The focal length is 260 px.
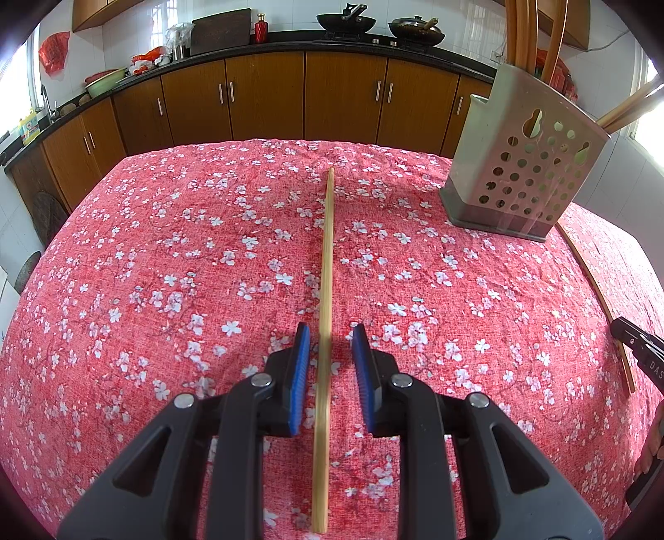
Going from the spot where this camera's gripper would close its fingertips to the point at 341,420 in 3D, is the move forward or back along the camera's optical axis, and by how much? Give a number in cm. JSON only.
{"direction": "back", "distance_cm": 2.8}

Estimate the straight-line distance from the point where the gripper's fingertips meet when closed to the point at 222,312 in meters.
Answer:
0.062

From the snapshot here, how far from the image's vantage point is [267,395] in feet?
0.235

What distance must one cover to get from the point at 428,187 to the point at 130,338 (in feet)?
0.907

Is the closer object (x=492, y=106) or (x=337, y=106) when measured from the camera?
(x=492, y=106)

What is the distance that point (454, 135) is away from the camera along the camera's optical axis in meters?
1.129

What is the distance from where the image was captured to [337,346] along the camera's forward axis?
12.7 centimetres

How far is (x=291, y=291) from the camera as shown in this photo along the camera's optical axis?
0.481 feet

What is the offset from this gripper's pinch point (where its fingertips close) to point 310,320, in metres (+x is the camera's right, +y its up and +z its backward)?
(-0.011, 0.009, -0.005)

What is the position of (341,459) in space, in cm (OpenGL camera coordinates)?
(0.4, -8.3, -9.1)

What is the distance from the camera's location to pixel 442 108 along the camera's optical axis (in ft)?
3.339

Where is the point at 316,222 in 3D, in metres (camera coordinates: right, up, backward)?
(-0.011, 0.036, -0.186)

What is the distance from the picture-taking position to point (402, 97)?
995mm

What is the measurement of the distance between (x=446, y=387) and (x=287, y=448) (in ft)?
0.278

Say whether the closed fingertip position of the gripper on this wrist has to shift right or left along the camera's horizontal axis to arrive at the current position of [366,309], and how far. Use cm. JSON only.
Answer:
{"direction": "right", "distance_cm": 2.0}

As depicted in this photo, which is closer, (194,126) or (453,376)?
(453,376)

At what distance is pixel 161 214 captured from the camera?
0.609ft

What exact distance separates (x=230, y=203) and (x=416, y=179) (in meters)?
0.180

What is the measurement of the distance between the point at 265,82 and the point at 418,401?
1298 millimetres

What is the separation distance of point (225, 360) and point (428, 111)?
137.1 centimetres

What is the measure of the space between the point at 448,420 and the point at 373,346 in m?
0.065

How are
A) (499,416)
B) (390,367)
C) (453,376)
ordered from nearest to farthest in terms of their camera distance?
(499,416) < (390,367) < (453,376)

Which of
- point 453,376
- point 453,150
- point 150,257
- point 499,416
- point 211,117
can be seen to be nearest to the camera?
point 499,416

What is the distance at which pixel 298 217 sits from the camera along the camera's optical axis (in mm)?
189

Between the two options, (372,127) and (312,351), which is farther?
(372,127)

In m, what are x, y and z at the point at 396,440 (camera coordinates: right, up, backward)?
(0.031, -0.078, -0.097)

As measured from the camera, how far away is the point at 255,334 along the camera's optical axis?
12.7 cm
